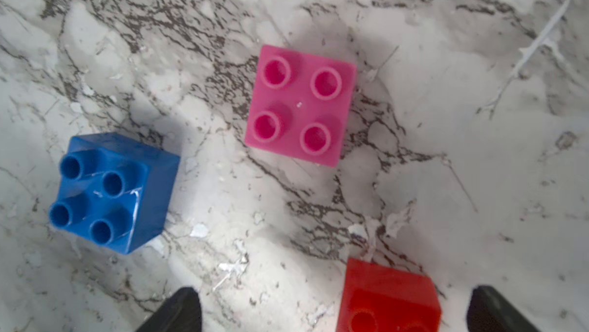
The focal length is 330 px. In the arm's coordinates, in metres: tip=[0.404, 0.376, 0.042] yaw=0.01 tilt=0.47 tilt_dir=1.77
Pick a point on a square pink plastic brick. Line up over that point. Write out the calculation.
Square pink plastic brick: at (302, 93)
Spot straight below the gripper: (335, 264)
Offset right in the image ≈ -0.009 m
Offset up in the image ≈ 0.058 m
Image right, in the arm's axes = (cos(yaw), sin(yaw)) = (cos(0.01), sin(0.01)) = (1.000, 0.010)
Image up, in the arm's axes = (-sin(yaw), cos(yaw)) = (-0.010, 1.000)
Move = offset right × image right + offset up × image up = -0.009 × (1.000, 0.010) + 0.058 × (-0.010, 1.000) = (-0.010, 0.058) m
New position = tip + move = (0.404, 0.376) + (-0.010, 0.058) = (0.394, 0.434) m
Distance to move = √((-0.010)² + 0.058²) = 0.059 m
Lined up to begin with (within 0.02 m)? 0.059 ≥ 0.02, so no
